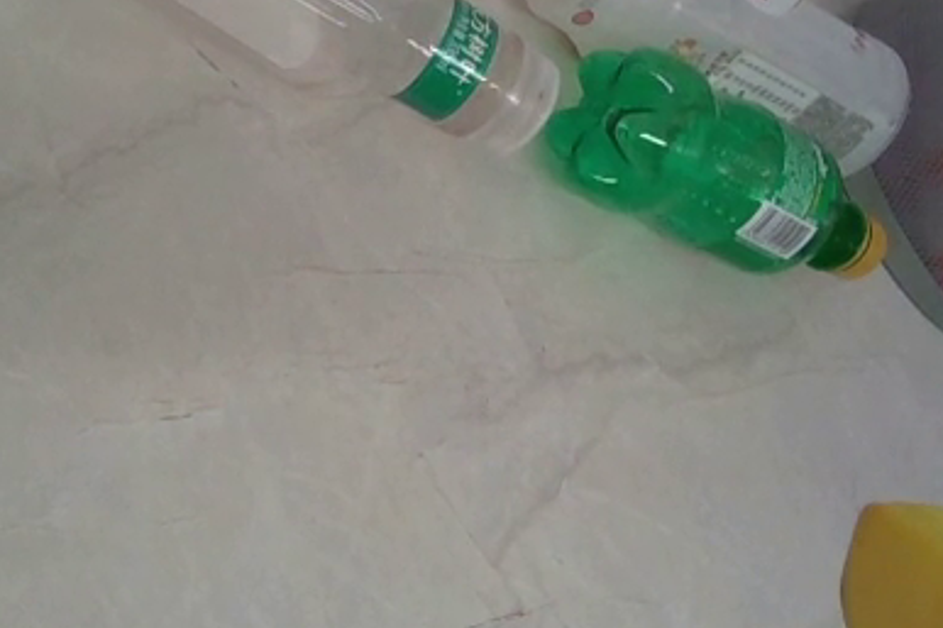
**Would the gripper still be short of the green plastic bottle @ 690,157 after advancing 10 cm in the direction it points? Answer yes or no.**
Yes.

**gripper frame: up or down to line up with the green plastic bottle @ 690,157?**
down

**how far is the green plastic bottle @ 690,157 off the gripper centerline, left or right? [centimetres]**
11.4 right

